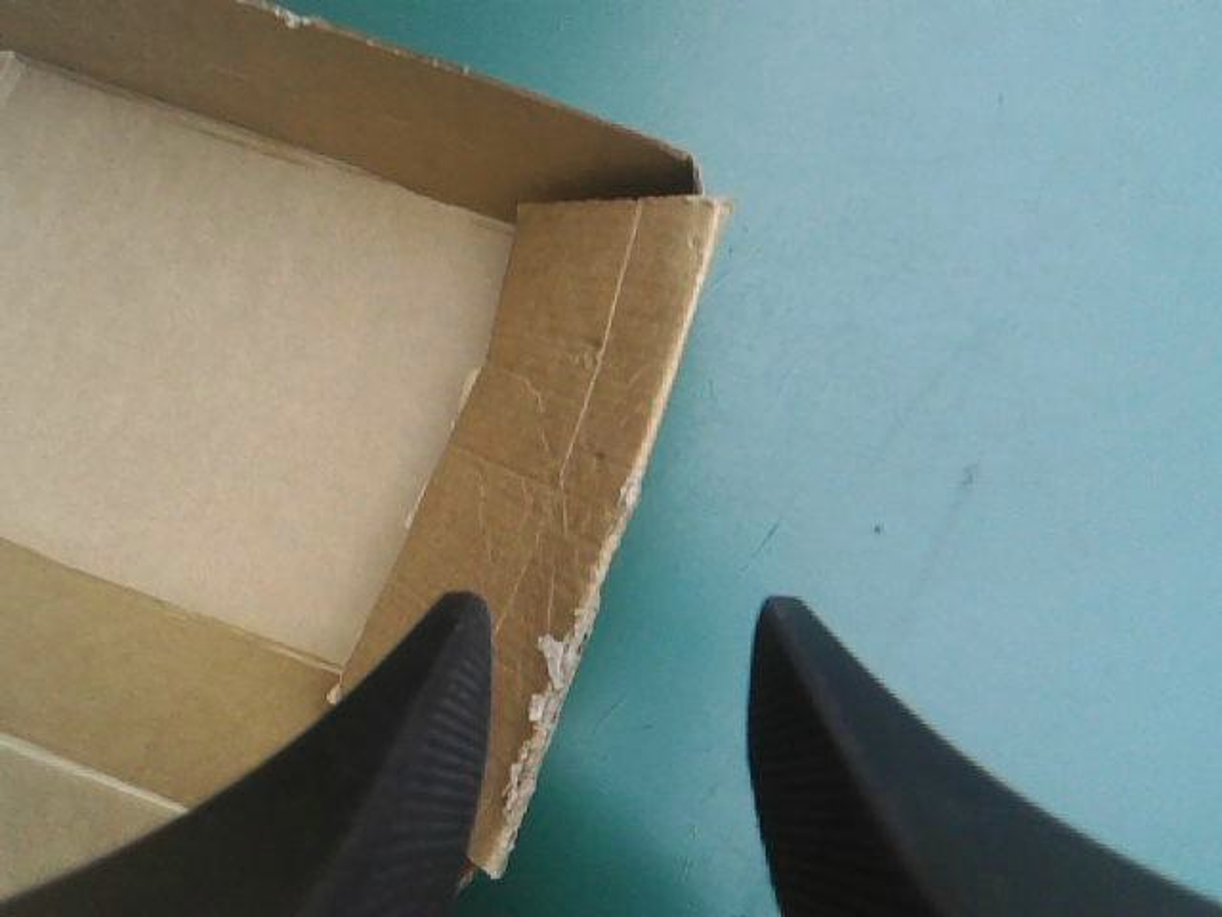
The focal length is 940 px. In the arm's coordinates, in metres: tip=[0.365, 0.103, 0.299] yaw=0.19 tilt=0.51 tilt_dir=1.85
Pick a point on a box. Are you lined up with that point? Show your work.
Box: at (350, 300)
Spot straight below the gripper: (636, 593)
Error right in the image ≈ -0.106 m
Error up in the image ≈ 0.103 m
Image right, in the arm's axes = (cos(yaw), sin(yaw)) = (cos(0.19), sin(0.19)) = (0.982, 0.189)
Image up, in the arm's axes = (-sin(yaw), cos(yaw)) = (-0.189, 0.982)
Move = error right × image right + error up × image up = -0.106 × (0.982, 0.189) + 0.103 × (-0.189, 0.982) = (-0.124, 0.081) m
New position = tip + move = (0.365, 0.103) + (-0.124, 0.081) = (0.241, 0.184) m
Distance to move = √((-0.124)² + 0.081²) = 0.148 m
Lined up (within 0.02 m)? 0.148 ≥ 0.02, so no
